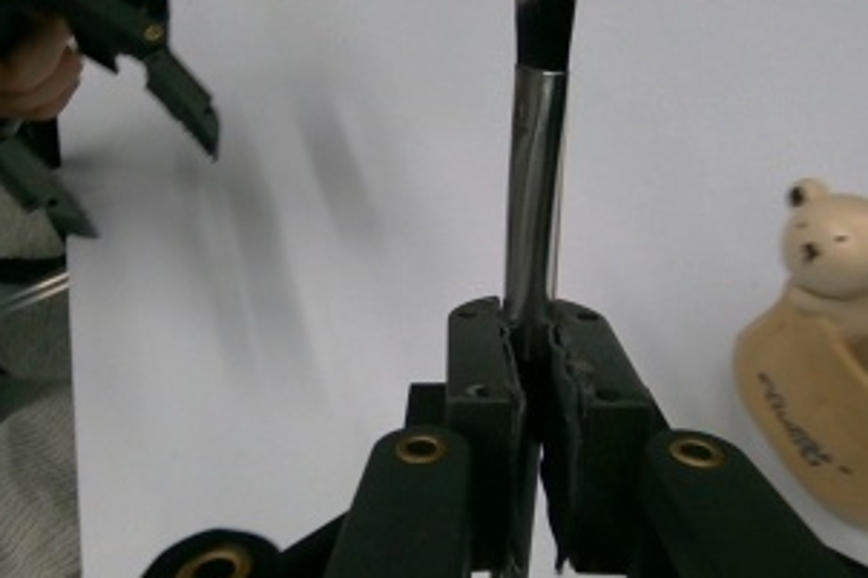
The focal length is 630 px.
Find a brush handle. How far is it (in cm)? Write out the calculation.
Pixel: (538, 136)
Edge pixels: (524, 358), (541, 74)
Size in pixels = √((541 - 524)² + (358 - 74)²) = 285 px
Physical size ≈ 4.0 cm
Depth = focal length × physical size / size in pixels = 630 × 4.0 / 285 = 8.8 cm
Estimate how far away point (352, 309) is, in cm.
29.2
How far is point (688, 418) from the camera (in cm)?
23.4
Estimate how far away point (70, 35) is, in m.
0.269
